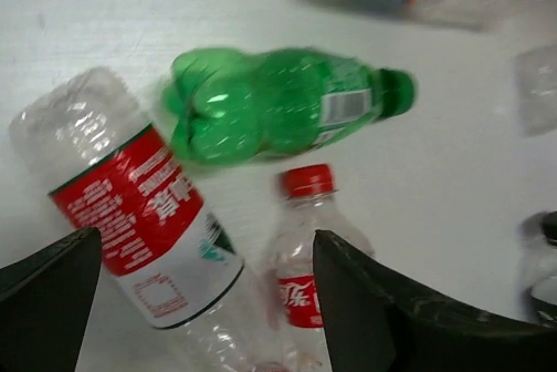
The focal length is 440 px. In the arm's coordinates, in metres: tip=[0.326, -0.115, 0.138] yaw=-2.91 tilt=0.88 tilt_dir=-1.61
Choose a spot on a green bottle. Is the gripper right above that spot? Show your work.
Green bottle: at (273, 102)
Going straight down, the gripper lands at: (171, 219)
Offset right in the picture ≈ 0.050 m
Offset up in the picture ≈ 0.056 m
Picture right, in the arm's axes = (cos(yaw), sin(yaw)) = (cos(-2.91), sin(-2.91)) = (-0.973, -0.230)
Picture up, in the arm's axes = (-sin(yaw), cos(yaw)) = (0.230, -0.973)
Move = offset right × picture right + offset up × picture up = 0.050 × (-0.973, -0.230) + 0.056 × (0.230, -0.973) = (-0.036, -0.066) m
Goal = tip + move = (0.326, -0.115) + (-0.036, -0.066) = (0.290, -0.181) m
Distance to move = √((-0.036)² + (-0.066)²) = 0.075 m
Lined up (within 0.02 m)? 0.075 ≥ 0.02, so no
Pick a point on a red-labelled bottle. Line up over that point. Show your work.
Red-labelled bottle: at (147, 241)
Going straight down, the gripper lands at: (171, 219)
Offset right in the picture ≈ -0.012 m
Offset up in the picture ≈ -0.011 m
Picture right, in the arm's axes = (cos(yaw), sin(yaw)) = (cos(-2.91), sin(-2.91)) = (-0.973, -0.230)
Picture up, in the arm's axes = (-sin(yaw), cos(yaw)) = (0.230, -0.973)
Move = offset right × picture right + offset up × picture up = -0.012 × (-0.973, -0.230) + (-0.011) × (0.230, -0.973) = (0.009, 0.013) m
Goal = tip + move = (0.326, -0.115) + (0.009, 0.013) = (0.335, -0.102) m
Distance to move = √(0.009² + 0.013²) = 0.016 m
Lined up to begin with (within 0.02 m)? 0.016 < 0.02, so yes
